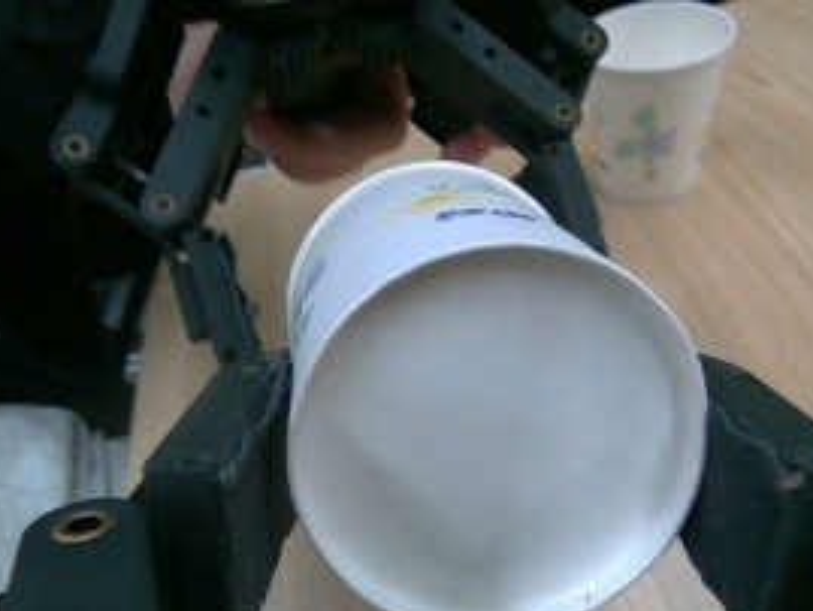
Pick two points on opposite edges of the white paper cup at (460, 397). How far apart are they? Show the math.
True span ≈ 5.0 cm
Edge pixels: (294, 397), (705, 397)
Span in the image = 705 − 294 = 411 px
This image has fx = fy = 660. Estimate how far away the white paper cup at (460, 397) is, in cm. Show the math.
Depth = focal length × true span ÷ span in the image = 660 × 5.0 ÷ 411 = 8.0 cm
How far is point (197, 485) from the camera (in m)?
0.066
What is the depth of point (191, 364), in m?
0.346
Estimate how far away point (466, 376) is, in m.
0.078
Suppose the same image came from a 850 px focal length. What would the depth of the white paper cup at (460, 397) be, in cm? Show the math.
Depth = focal length × true span ÷ span in the image = 850 × 5.0 ÷ 411 = 10.3 cm
